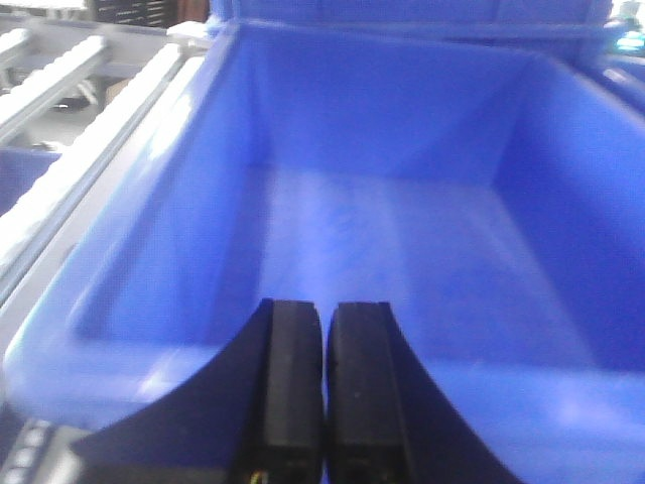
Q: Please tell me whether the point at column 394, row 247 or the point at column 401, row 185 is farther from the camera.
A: the point at column 401, row 185
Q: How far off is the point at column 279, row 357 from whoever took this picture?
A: 9.5 centimetres
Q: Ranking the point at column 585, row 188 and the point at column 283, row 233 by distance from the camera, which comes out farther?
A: the point at column 283, row 233
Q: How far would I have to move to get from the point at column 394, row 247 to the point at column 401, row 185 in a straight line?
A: 12.2 centimetres
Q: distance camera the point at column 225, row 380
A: 8.4 centimetres
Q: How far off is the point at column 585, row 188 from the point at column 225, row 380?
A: 42.9 centimetres
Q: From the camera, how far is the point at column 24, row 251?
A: 47.0 centimetres
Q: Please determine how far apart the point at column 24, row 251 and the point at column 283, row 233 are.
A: 24.2 centimetres
